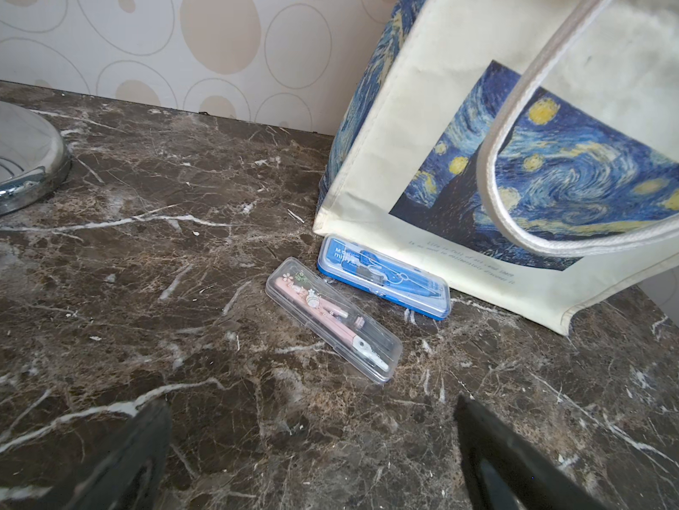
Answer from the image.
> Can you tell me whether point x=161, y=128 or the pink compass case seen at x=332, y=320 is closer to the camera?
the pink compass case seen at x=332, y=320
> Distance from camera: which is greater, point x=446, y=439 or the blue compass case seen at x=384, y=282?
the blue compass case seen at x=384, y=282
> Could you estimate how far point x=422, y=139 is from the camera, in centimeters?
25.5 cm
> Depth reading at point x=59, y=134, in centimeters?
26.8 cm
